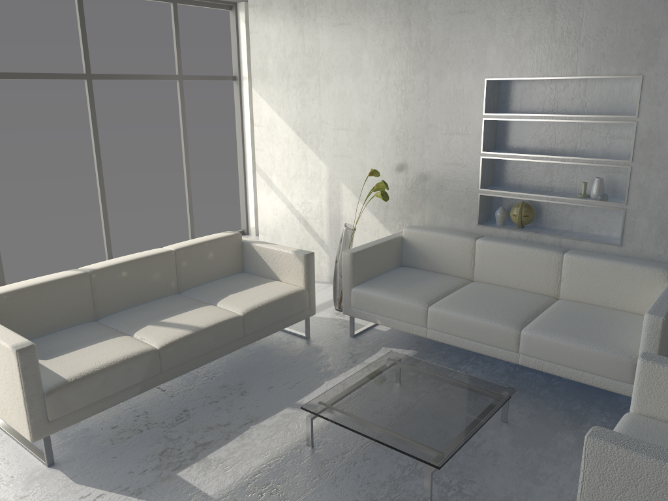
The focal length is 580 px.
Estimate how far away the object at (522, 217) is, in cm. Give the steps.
Edges: (512, 220), (532, 207)
Physical size ~ 16.8 cm
Apparent size = sqrt((532 - 512)**2 + (220 - 207)**2) = 24 px
Distance = focal length * physical size / apparent size = 580 * 16.8 / 24 = 406.0 cm
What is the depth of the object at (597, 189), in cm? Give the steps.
Edges: (601, 177), (594, 199)
Physical size ~ 14.5 cm
Apparent size = sqrt((601 - 594)**2 + (199 - 177)**2) = 23 px
Distance = focal length * physical size / apparent size = 580 * 14.5 / 23 = 365.7 cm
